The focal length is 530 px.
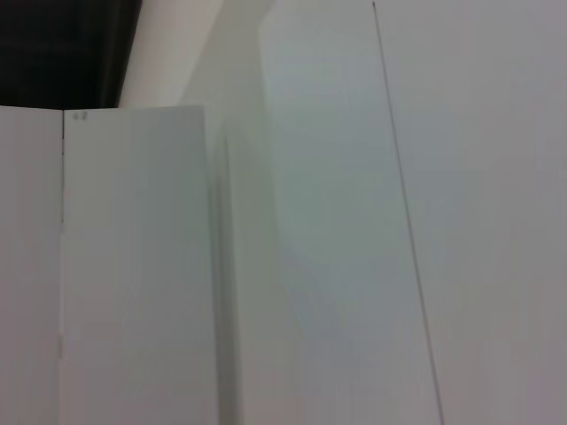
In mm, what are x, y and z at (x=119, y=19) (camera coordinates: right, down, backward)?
(-936, -1070, -2976)

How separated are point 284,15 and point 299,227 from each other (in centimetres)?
35.9

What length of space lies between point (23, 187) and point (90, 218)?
173mm

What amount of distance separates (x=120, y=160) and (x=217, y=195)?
0.261 metres

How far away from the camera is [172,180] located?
1334mm

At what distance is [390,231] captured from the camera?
638 millimetres

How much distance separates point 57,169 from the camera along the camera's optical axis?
130.9 cm

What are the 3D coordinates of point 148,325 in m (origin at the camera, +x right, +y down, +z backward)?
(-0.330, 0.260, -1.259)

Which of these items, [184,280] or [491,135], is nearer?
[491,135]

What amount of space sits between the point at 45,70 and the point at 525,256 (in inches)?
155.32

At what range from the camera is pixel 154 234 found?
1.303 metres

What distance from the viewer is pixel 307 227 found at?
83.5 cm

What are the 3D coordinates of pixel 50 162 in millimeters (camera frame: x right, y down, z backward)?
(-577, -126, -1310)

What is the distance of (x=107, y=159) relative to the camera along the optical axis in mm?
1328

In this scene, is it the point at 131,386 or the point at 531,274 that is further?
the point at 131,386

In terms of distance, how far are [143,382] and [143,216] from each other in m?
0.386

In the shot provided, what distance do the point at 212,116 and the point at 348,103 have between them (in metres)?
0.673

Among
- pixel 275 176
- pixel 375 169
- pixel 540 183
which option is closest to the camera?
pixel 540 183

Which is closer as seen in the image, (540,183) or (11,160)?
(540,183)

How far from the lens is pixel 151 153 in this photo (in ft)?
4.404

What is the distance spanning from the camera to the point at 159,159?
1.341 metres

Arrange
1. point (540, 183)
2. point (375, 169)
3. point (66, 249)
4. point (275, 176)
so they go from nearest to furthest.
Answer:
point (540, 183), point (375, 169), point (275, 176), point (66, 249)

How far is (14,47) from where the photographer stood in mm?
3616
